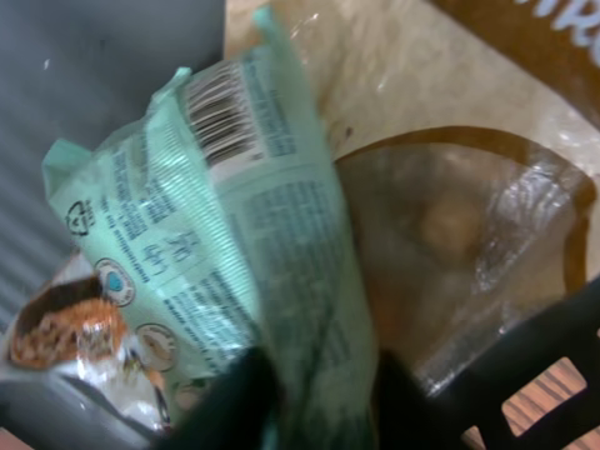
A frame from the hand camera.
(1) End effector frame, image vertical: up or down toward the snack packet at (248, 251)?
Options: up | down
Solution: up
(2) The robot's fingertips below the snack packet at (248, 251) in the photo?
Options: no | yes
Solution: yes
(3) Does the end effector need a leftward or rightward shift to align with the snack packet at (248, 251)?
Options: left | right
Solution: left
